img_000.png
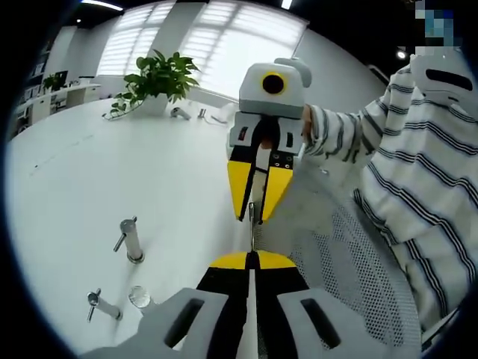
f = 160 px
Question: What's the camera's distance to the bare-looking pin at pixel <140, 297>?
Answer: 78 mm

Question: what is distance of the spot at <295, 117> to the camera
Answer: 175 mm

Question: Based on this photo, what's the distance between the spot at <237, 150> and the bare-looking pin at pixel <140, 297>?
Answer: 161 mm

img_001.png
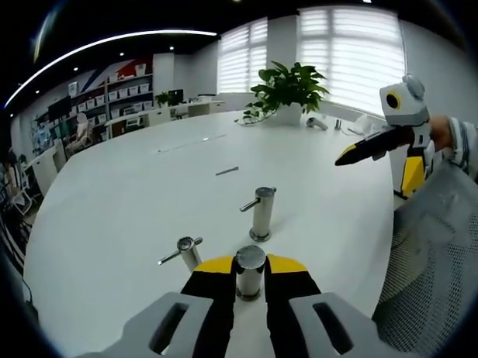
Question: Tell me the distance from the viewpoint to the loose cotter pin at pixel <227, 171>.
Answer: 343 mm

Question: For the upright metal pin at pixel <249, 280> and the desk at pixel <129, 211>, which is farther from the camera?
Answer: The desk

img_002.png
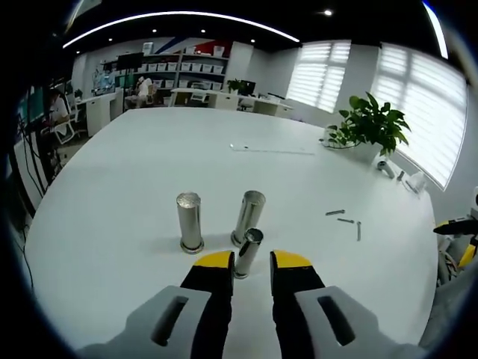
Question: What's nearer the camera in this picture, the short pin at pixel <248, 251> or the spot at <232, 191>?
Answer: The short pin at pixel <248, 251>

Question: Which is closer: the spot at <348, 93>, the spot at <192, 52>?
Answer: The spot at <348, 93>

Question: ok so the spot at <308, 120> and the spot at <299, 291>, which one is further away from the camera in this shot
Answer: The spot at <308, 120>

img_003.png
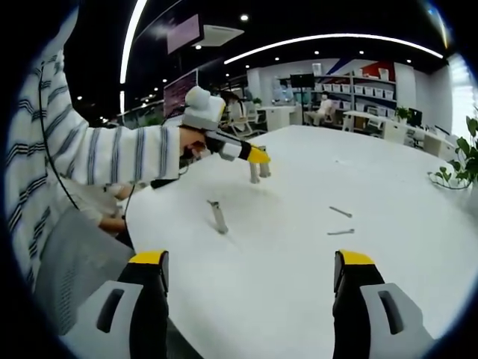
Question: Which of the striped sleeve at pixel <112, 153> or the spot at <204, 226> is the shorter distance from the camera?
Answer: The striped sleeve at pixel <112, 153>

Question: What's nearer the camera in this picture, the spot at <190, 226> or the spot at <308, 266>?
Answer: The spot at <308, 266>

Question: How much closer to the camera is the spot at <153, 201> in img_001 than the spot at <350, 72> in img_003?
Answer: 2942 mm

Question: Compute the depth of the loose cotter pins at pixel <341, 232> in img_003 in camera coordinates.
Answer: 231 mm

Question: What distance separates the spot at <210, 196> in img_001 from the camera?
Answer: 269 mm

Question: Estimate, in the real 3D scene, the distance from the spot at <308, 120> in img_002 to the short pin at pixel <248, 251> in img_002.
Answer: 3621 mm

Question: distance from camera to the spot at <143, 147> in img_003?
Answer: 225 mm

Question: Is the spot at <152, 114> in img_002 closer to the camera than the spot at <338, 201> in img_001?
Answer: Nope

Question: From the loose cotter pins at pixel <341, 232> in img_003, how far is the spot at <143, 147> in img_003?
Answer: 372 mm

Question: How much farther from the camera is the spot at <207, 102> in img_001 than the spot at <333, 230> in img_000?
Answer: 2919 mm

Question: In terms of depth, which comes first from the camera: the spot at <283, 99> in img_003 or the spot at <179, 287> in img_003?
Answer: The spot at <179, 287> in img_003

